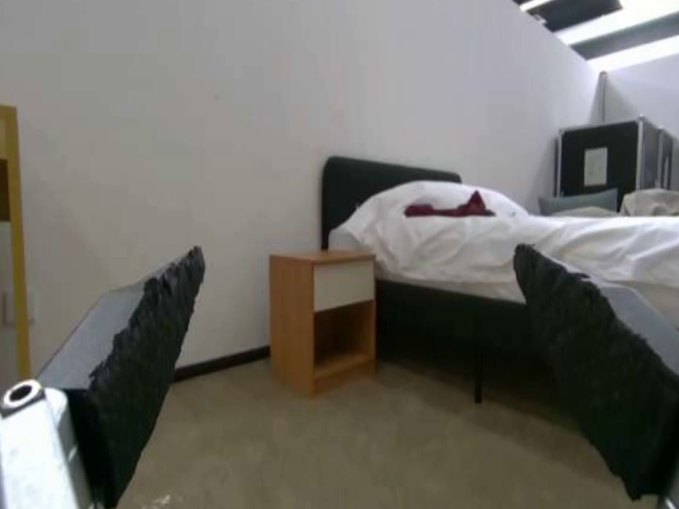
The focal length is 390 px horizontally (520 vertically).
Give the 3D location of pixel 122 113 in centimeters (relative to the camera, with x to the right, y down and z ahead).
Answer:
(-89.8, -43.7, 158.3)

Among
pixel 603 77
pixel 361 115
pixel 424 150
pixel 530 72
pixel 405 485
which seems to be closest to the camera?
pixel 405 485

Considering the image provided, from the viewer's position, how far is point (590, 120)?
515.2 cm

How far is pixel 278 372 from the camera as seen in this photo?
1783mm

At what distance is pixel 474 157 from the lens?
10.963 ft

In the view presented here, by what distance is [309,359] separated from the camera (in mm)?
1618

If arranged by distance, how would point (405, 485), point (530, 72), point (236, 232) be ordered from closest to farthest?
1. point (405, 485)
2. point (236, 232)
3. point (530, 72)

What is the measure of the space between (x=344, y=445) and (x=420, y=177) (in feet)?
6.075

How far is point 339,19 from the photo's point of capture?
2.304 metres

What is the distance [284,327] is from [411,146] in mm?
1544

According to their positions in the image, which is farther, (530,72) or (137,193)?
(530,72)

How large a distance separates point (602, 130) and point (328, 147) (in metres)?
3.411

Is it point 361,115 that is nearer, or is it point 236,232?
point 236,232

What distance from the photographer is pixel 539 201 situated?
3997 mm

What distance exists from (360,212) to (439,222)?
0.435m

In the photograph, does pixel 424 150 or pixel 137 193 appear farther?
pixel 424 150

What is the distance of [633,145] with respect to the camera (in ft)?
12.817

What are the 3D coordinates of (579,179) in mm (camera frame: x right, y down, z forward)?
(2604, -612, 4242)

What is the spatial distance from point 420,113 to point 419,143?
158mm

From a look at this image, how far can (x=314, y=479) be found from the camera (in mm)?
1124

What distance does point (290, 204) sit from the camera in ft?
7.067

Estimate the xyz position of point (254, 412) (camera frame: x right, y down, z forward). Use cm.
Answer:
(-33.5, 46.6, 150.8)

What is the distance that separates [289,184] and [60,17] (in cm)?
111.3
